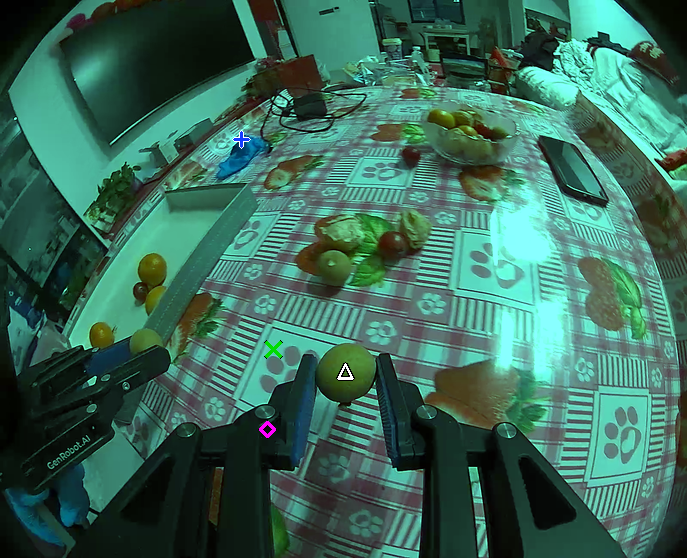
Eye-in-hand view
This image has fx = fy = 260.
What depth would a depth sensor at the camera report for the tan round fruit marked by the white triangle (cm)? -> 10.3 centimeters
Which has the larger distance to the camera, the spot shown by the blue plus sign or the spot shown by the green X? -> the spot shown by the blue plus sign
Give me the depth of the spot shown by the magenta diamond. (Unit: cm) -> 7.0 centimeters
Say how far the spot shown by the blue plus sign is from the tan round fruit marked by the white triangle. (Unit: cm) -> 49.2 centimeters
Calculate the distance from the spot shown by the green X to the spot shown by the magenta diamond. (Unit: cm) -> 11.8 centimeters
